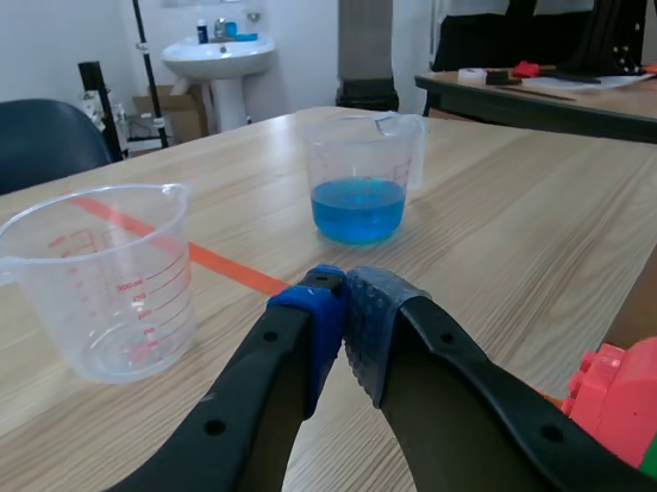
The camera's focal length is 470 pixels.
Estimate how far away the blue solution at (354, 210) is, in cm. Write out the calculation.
True size ≈ 7.2 cm
Edges: (313, 210), (402, 210)
Size in the image = 402 − 313 = 89 px
Distance = focal length × true size ÷ size in the image = 470 × 7.2 ÷ 89 = 38.0 cm
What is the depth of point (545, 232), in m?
0.390
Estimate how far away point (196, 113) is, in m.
2.509
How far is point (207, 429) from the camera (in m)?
0.070
